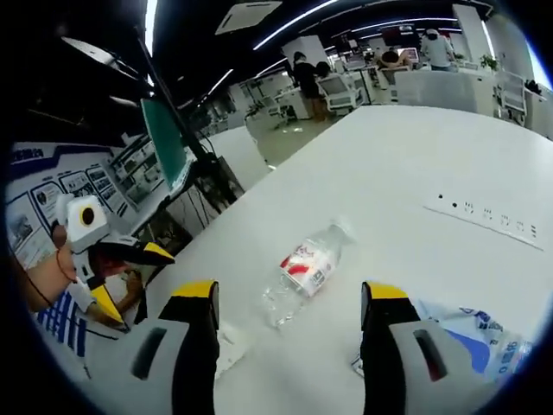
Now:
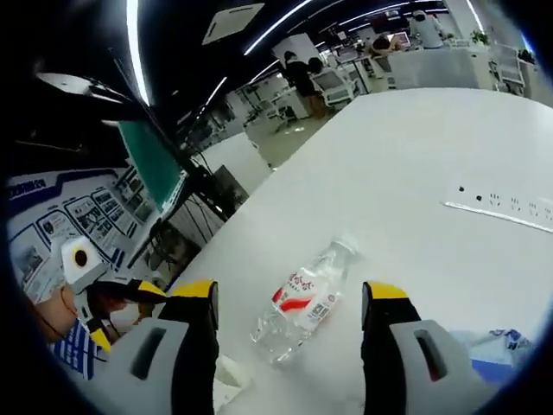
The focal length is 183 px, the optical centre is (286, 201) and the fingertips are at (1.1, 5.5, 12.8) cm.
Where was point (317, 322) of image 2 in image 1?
[316, 287]
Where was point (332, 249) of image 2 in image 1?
[330, 230]
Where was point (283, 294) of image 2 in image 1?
[291, 261]
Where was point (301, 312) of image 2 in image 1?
[304, 276]
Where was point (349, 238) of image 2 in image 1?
[344, 223]
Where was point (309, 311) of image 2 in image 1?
[311, 276]
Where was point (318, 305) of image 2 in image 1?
[318, 271]
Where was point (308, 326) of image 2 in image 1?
[309, 290]
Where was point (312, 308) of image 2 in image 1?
[313, 273]
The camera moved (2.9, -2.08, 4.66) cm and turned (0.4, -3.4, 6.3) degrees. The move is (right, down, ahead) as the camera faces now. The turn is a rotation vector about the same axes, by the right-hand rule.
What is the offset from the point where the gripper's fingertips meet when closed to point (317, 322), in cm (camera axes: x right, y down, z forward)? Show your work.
Match in image 1: (316, 287)
Lens distortion: too large to triangulate
Depth by eye ≈ 15.9 cm
Right of the camera ≈ 3.3 cm
Down from the camera ≈ 12.6 cm
From the fingertips = (right, down, depth) - fingertips = (3.3, 12.6, 15.9) - (1.1, 5.5, 12.8) = (2.2, 7.1, 3.1) cm
Would the fingertips close on that exact spot? no
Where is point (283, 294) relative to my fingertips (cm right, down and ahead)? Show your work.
Match in image 1: (291, 261)
Lens distortion: too large to triangulate
Depth by eye ≈ 17.0 cm
Right of the camera ≈ -0.3 cm
Down from the camera ≈ 9.5 cm
From the fingertips = (right, down, depth) - fingertips = (-0.3, 9.5, 17.0) - (1.1, 5.5, 12.8) = (-1.4, 4.0, 4.2) cm
Would the fingertips close on that exact spot? no
